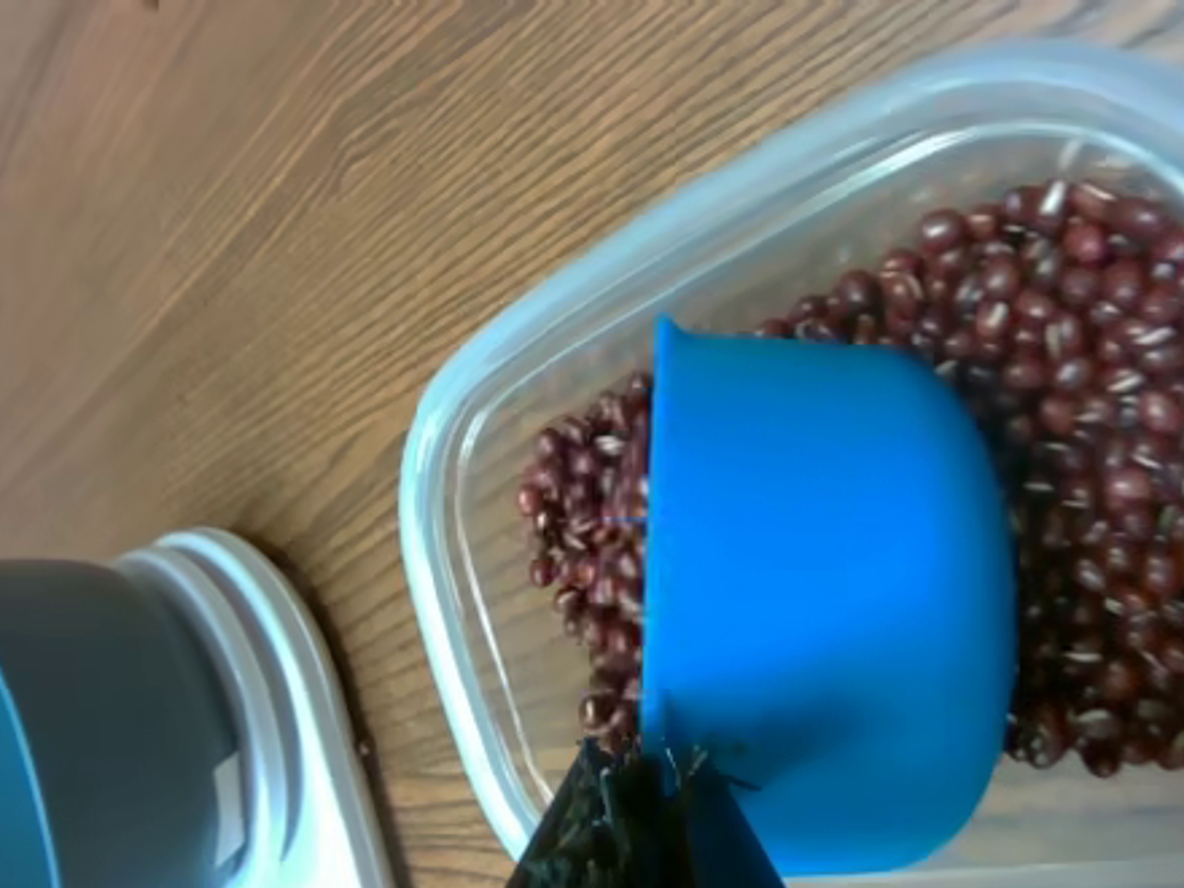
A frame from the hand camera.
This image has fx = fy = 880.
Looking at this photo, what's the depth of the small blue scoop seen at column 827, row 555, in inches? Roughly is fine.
4 in
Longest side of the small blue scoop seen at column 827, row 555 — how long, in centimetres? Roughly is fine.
7 cm
